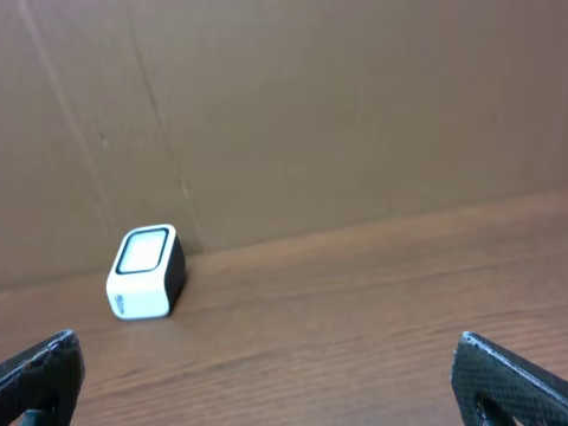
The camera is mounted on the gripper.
Find which of the spot at x=457, y=255 and the spot at x=60, y=204 lies farther from the camera.
the spot at x=60, y=204

Estimate, in the real 3D scene, the distance from the spot at x=284, y=118 to the spot at x=103, y=213. [cm] Roughly is fine.
35 centimeters

Looking at this photo, what's the depth of the spot at x=284, y=118? [cm] Roughly is fine.
59 centimeters

How much distance separates the camera from the spot at x=103, y=213? [cm] Roughly is fine.
65 centimeters

I'm wondering how far the spot at x=457, y=255 is from the spot at x=473, y=33. [cm] Roughly is fine.
31 centimeters

